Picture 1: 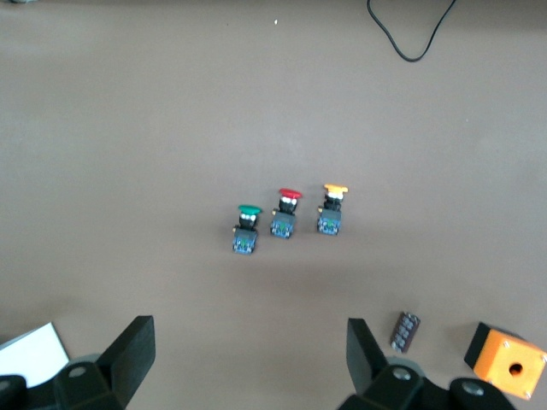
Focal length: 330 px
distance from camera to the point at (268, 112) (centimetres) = 55
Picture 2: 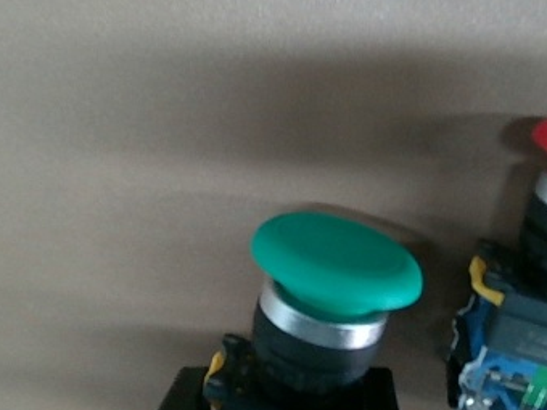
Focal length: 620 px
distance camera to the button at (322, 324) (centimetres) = 13
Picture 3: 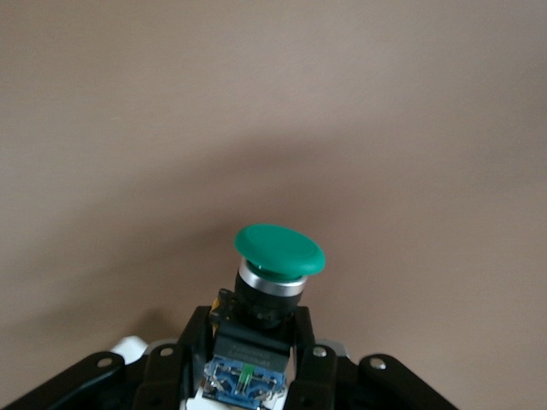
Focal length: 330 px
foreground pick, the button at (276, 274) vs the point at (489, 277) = button at (276, 274)
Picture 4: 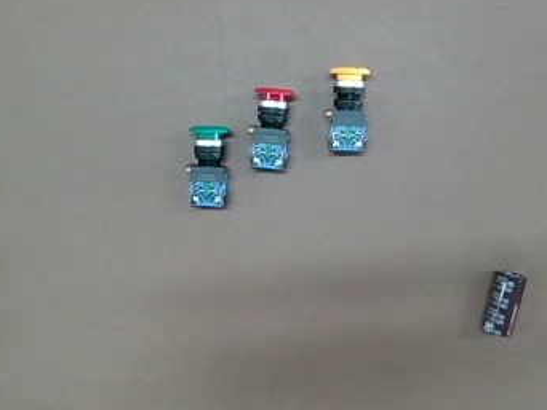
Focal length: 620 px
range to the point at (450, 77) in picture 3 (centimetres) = 32
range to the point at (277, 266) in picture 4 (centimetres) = 63
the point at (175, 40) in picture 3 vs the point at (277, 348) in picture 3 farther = point at (175, 40) in picture 3
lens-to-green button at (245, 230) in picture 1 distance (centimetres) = 54
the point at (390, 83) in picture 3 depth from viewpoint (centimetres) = 32
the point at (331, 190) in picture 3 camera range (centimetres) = 35
